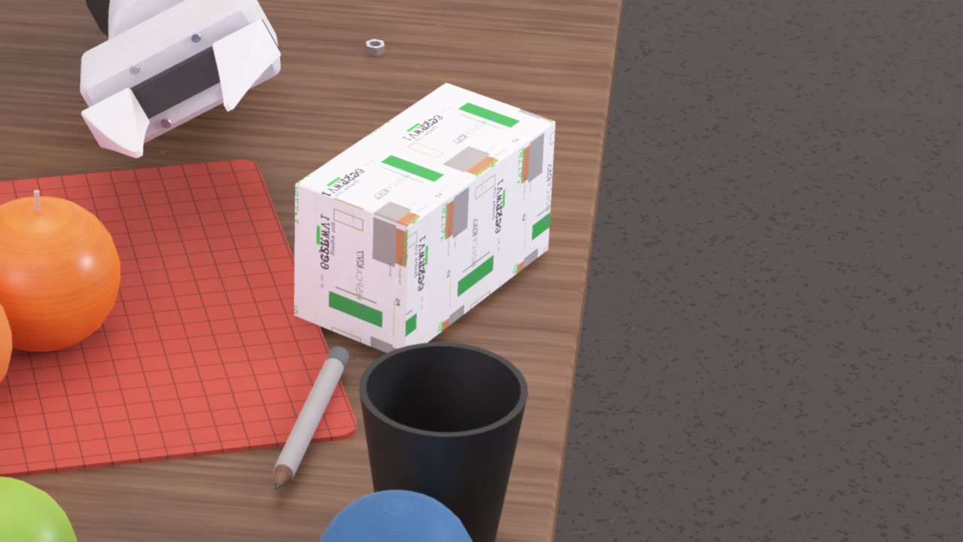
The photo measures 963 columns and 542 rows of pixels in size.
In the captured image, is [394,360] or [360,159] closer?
[394,360]

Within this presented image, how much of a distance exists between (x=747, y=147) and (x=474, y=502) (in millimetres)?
1721

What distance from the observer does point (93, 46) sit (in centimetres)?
173.9

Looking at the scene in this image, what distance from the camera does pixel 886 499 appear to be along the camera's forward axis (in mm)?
2537

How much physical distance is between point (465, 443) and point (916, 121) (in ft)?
6.010

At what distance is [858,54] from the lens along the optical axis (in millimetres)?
3185

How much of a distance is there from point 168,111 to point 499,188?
0.177m

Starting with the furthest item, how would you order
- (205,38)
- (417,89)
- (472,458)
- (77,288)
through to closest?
(417,89) > (205,38) > (77,288) > (472,458)

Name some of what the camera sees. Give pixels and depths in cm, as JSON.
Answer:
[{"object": "cup", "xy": [450, 405], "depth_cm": 136.8}, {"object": "box", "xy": [423, 218], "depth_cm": 145.1}]

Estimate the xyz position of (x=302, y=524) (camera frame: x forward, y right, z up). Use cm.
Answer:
(137.3, -7.7, -10.9)

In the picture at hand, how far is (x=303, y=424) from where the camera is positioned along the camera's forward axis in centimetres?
141.6

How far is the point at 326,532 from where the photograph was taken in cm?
128.5

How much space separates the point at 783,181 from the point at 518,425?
65.66 inches

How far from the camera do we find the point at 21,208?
4.768 feet

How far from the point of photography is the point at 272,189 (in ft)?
5.298

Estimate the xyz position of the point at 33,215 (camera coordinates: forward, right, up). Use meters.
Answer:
(1.448, -0.204, 0.025)

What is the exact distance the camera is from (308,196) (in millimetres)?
1469
